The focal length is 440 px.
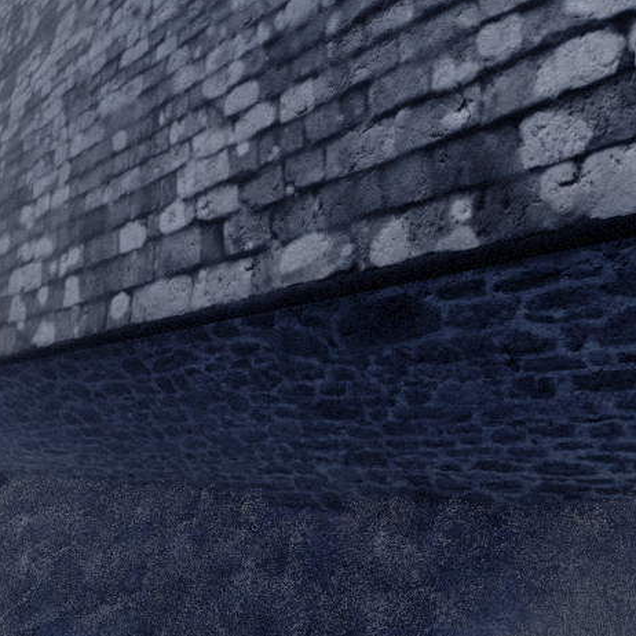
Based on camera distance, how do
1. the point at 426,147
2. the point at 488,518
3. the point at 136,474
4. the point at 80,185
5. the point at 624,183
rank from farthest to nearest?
the point at 136,474 → the point at 80,185 → the point at 488,518 → the point at 426,147 → the point at 624,183

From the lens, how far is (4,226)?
5.23 meters

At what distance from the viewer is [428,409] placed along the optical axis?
333 cm

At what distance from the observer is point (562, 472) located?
10.6 feet

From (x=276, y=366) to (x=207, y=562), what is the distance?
8.34ft

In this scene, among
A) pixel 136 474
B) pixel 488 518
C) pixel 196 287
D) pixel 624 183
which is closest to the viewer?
pixel 624 183

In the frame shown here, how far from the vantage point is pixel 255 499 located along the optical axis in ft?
17.0

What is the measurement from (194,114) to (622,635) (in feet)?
15.9

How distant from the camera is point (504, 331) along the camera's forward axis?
8.95ft

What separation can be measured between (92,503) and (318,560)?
412 centimetres

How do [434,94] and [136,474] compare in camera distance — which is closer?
[434,94]

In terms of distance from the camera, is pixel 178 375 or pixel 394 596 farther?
pixel 178 375

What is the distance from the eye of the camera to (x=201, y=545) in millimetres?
4764

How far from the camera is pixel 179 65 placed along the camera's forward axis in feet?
12.9

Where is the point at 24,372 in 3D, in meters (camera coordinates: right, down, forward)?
(-3.53, 0.68, 5.24)

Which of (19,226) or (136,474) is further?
(136,474)

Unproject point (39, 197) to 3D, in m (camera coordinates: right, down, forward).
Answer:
(-3.01, -1.27, 4.89)

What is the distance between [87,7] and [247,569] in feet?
20.1

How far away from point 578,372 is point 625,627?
5.72ft

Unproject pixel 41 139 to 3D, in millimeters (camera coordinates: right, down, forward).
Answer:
(-3046, -1934, 5064)

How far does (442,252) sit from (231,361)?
2130mm

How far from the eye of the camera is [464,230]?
232 centimetres

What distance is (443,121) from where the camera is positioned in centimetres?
254
